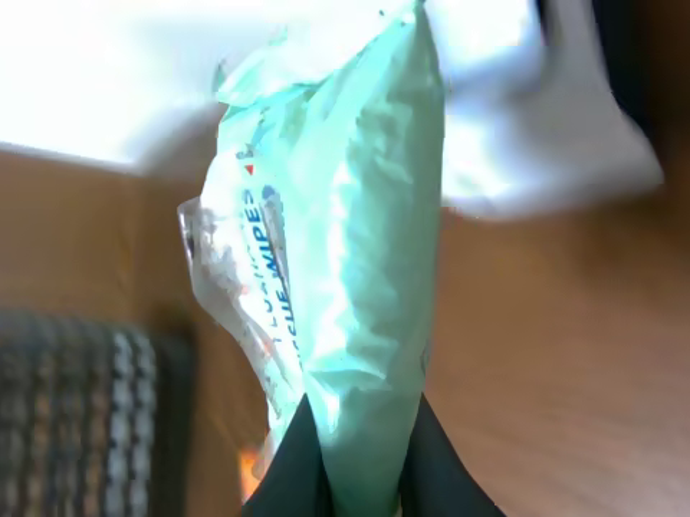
Query: How far would I have to move to get from the pack located at [344, 273] to pixel [489, 109] in a straight line? Measure in metres.
Result: The distance from the pack located at [344, 273] to pixel [489, 109] is 0.111 m.
Query: Tell me how far into the scene the blurred white scanner located at [531, 129] sits, measured from the camera. Measure in metres.
Result: From the lens, the blurred white scanner located at [531, 129] is about 0.151 m away.
Query: From the blurred white scanner located at [531, 129], how far is pixel [201, 128]? Measure in metres.
Result: The direct distance between the blurred white scanner located at [531, 129] and pixel [201, 128] works out to 0.508 m.
Query: Can you tell how far the pack located at [344, 273] is from the camera? Measure in metres.
Result: The pack located at [344, 273] appears at a camera distance of 0.070 m.
Query: Has pixel [548, 308] got more than 0.11 m of space between it and the camera?
Result: Yep.
Query: Quick one: depth of pixel [201, 128]? Measure in metres.
Result: Looking through the camera, pixel [201, 128] is about 0.583 m away.
Query: Which object has the greater depth, pixel [397, 441] or pixel [92, 293]?
Result: Comparing how far pixel [397, 441] and pixel [92, 293] are from the camera, the farther is pixel [92, 293].
